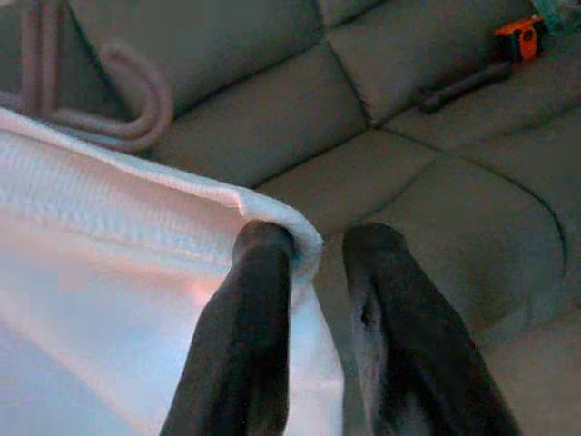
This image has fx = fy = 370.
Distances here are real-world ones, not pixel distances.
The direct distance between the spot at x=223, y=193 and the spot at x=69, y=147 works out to 0.038 meters.
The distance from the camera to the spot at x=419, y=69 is 0.889 meters.
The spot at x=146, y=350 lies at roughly 0.107 meters from the camera.
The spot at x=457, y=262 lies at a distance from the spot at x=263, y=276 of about 0.503 meters.
